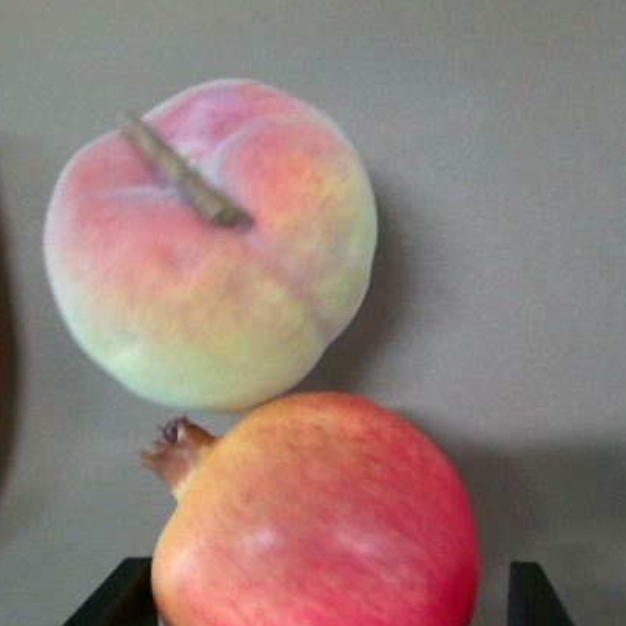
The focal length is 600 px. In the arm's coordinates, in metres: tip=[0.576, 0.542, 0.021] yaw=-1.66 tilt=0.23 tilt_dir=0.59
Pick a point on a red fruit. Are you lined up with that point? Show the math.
Red fruit: at (319, 555)
Going straight down, the gripper lands at: (339, 575)
Error right in the picture ~ 0.006 m (measured parallel to the ground, though from here the point appears left of the landing spot)
Error up in the picture ~ 0.019 m
Picture right, in the arm's axes = (cos(yaw), sin(yaw)) = (cos(-1.66), sin(-1.66)) = (-0.089, -0.996)
Picture up, in the arm's axes = (-sin(yaw), cos(yaw)) = (0.996, -0.089)
Move = error right * picture right + error up * picture up = 0.006 * (-0.089, -0.996) + 0.019 * (0.996, -0.089) = (0.018, -0.008) m
Target = tip + move = (0.576, 0.542) + (0.018, -0.008) = (0.594, 0.534) m
Distance to move = sqrt(0.018**2 + (-0.008)**2) = 0.01970 m
Lined up (within 0.02 m)? 0.01970 < 0.02, so yes
